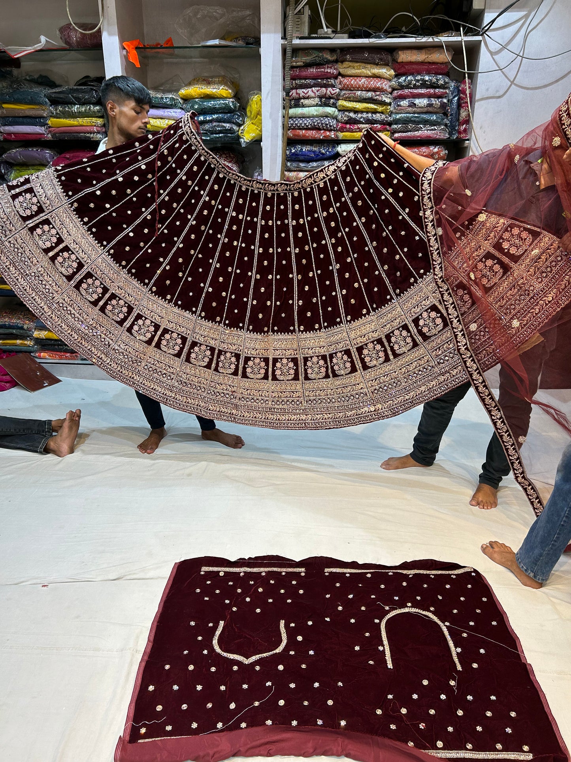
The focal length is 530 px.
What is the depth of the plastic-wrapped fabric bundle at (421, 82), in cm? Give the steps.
Edge pixels: (391, 83), (452, 82)
Actual size ≈ 32.4 cm
Size in pixels = √((452 - 391)² + (83 - 82)²) = 61 px
Depth = focal length · actual size / size in pixels = 530 · 32.4 / 61 = 281.5 cm
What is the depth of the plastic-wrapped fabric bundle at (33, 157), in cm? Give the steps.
Edge pixels: (3, 155), (57, 156)
Actual size ≈ 31.2 cm
Size in pixels = √((57 - 3)² + (156 - 155)²) = 54 px
Depth = focal length · actual size / size in pixels = 530 · 31.2 / 54 = 306.2 cm
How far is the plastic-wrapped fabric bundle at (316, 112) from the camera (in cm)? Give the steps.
Edge pixels: (288, 111), (338, 112)
Actual size ≈ 26.6 cm
Size in pixels = √((338 - 288)² + (112 - 111)²) = 50 px
Depth = focal length · actual size / size in pixels = 530 · 26.6 / 50 = 282.0 cm
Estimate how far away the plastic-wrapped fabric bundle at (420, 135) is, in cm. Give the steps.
Edge pixels: (391, 136), (449, 134)
Actual size ≈ 30.9 cm
Size in pixels = √((449 - 391)² + (136 - 134)²) = 58 px
Depth = focal length · actual size / size in pixels = 530 · 30.9 / 58 = 282.4 cm
